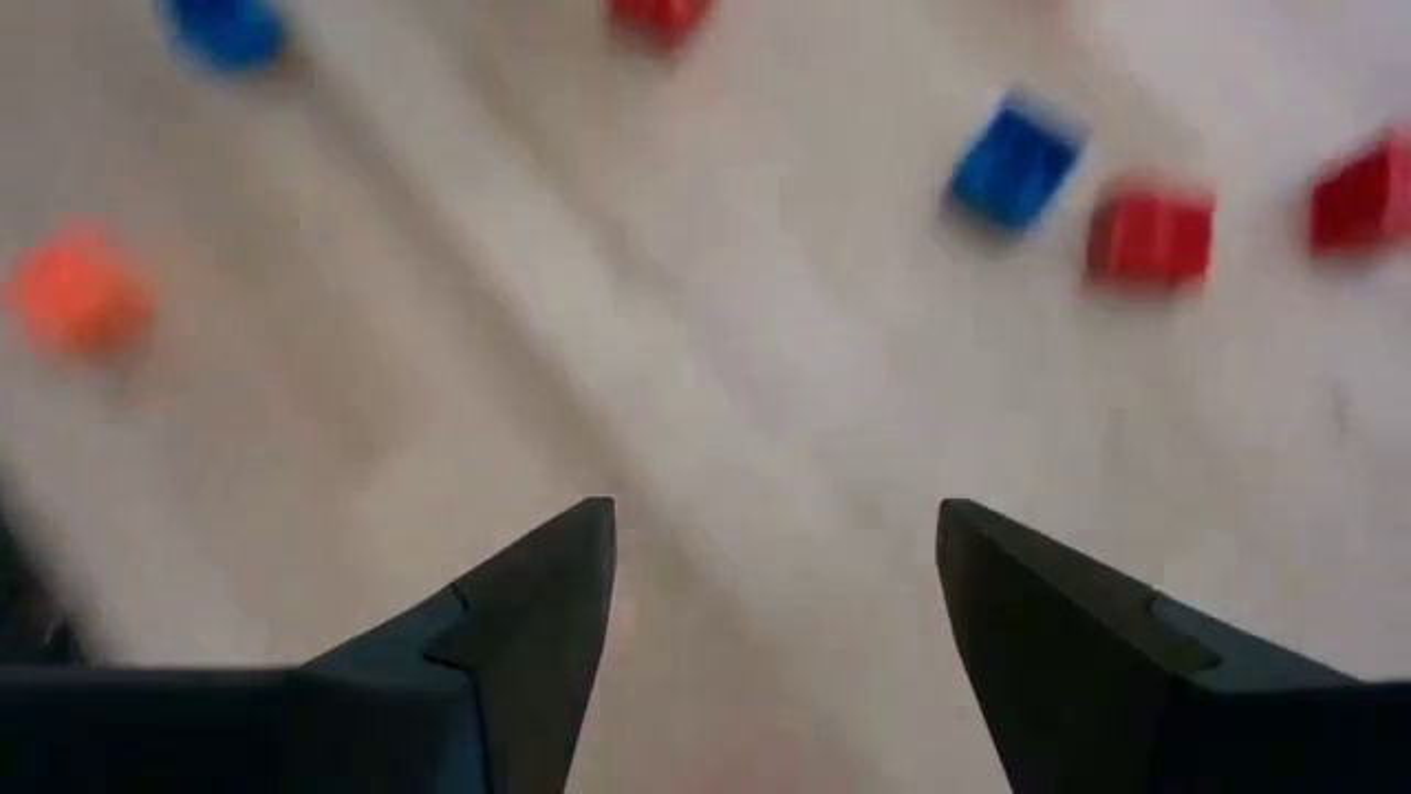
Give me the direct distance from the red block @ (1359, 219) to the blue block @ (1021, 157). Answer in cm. 11.1
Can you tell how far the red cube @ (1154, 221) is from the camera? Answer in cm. 23.2
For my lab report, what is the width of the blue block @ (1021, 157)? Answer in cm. 3.1
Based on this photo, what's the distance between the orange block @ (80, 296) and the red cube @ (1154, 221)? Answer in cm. 36.3
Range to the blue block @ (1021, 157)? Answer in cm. 23.5
